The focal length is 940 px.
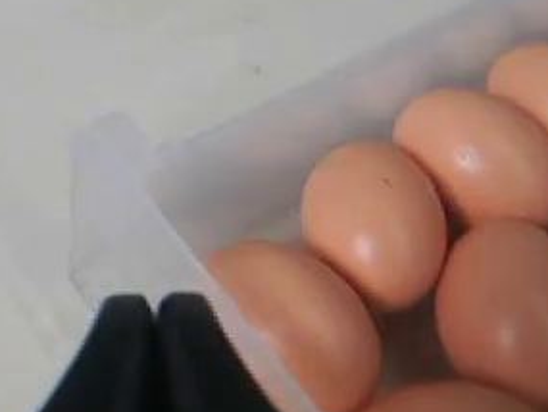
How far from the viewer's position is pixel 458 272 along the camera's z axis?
0.911 ft

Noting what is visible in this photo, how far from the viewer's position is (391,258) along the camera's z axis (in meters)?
0.28

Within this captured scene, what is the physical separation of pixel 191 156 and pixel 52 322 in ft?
0.24

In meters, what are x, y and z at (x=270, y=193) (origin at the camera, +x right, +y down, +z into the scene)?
(-0.001, -0.004, 0.315)

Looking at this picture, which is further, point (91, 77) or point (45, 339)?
point (91, 77)

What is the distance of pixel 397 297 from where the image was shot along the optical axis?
0.28m

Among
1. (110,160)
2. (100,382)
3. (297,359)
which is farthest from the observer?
(110,160)

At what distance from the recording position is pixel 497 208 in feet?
0.99

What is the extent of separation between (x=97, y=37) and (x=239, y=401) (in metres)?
0.29

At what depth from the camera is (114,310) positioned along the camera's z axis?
0.361 feet

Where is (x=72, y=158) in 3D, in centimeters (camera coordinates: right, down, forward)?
(-7.1, -1.6, 33.1)

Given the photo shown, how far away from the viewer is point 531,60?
0.32m

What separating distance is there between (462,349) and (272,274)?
0.179ft

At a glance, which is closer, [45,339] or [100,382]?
[100,382]

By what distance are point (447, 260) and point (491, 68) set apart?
3.51 inches

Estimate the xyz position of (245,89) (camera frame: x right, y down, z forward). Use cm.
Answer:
(-1.1, -4.4, 35.9)

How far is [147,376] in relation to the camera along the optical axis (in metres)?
0.10

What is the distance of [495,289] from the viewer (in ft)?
0.89

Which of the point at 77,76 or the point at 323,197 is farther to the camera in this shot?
the point at 77,76

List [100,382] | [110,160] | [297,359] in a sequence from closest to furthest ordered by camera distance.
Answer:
[100,382]
[297,359]
[110,160]

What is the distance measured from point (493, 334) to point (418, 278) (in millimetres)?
26

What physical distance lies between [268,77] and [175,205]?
0.10 meters

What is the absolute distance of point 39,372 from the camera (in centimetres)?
28.8
